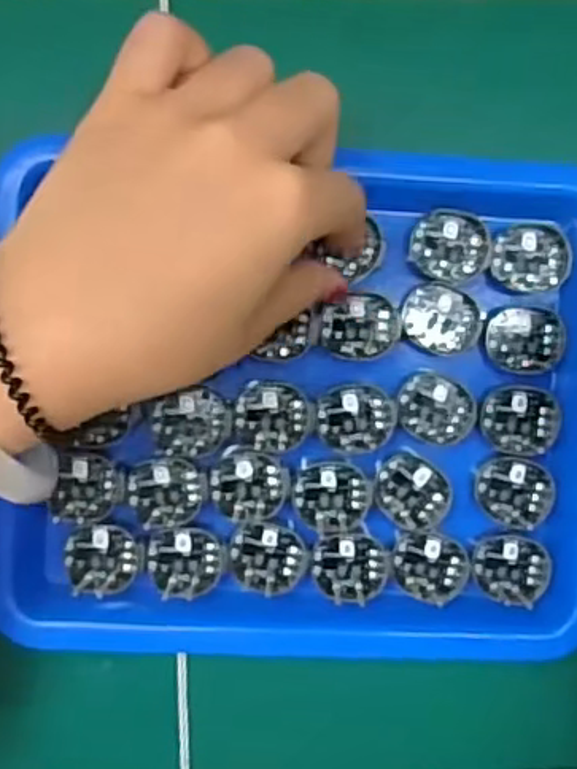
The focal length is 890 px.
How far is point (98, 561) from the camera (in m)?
0.316
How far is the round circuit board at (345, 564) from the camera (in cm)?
32.4
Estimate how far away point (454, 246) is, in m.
0.317
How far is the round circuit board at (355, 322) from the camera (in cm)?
31.9
